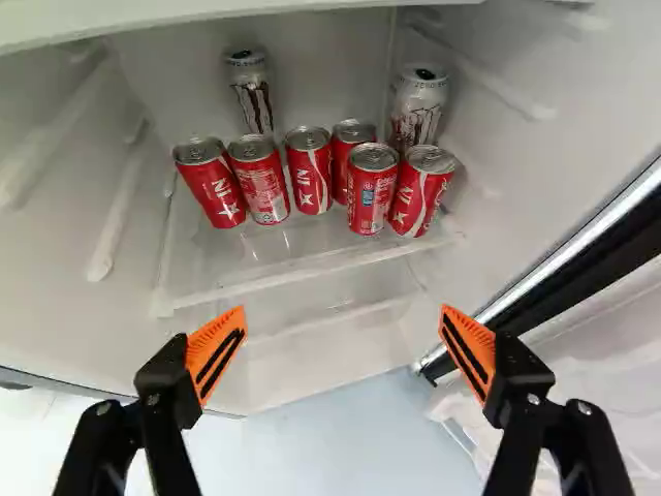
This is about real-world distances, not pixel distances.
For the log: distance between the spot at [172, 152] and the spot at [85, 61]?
Best guess: 5in.

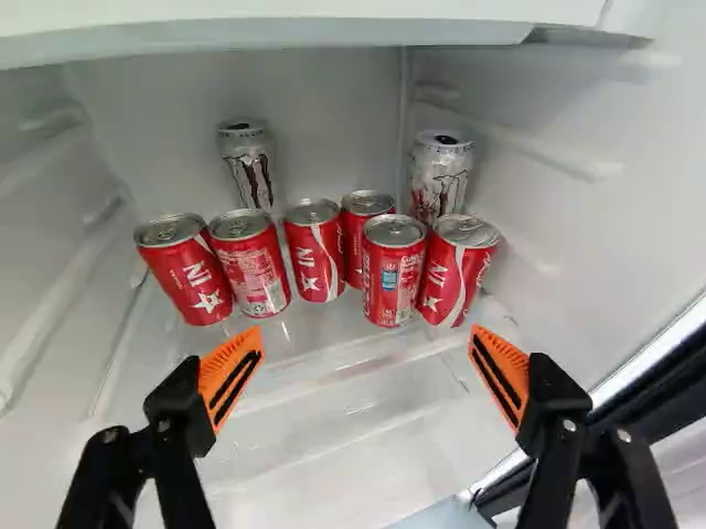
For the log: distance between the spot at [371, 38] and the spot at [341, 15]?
Best guess: 1in.

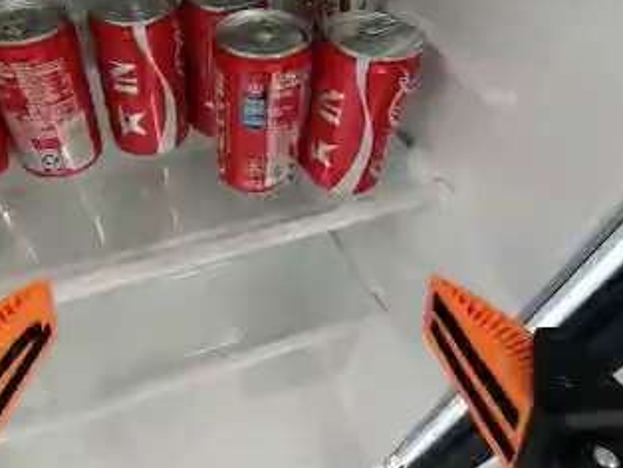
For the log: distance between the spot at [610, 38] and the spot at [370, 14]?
Best guess: 5in.

